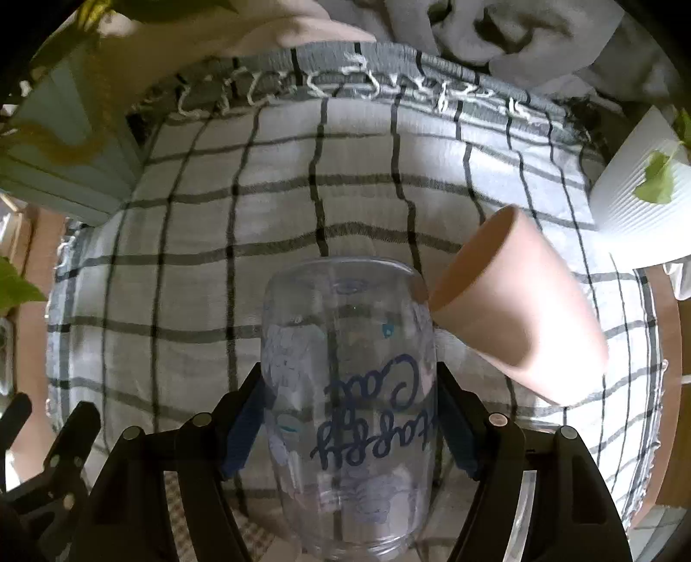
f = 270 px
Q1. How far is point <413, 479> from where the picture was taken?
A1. Roughly 7.9 cm.

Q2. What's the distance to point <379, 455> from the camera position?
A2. Roughly 7.7 cm.

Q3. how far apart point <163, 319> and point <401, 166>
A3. Roughly 19.1 cm.

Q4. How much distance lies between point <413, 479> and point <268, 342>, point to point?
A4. Roughly 7.4 cm.

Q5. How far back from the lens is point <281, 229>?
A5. Roughly 15.6 cm.

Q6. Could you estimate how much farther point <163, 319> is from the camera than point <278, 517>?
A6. Roughly 2.6 cm.

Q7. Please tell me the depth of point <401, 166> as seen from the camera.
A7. Roughly 16.9 cm.

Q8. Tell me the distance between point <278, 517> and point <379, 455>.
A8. Roughly 10.4 cm.

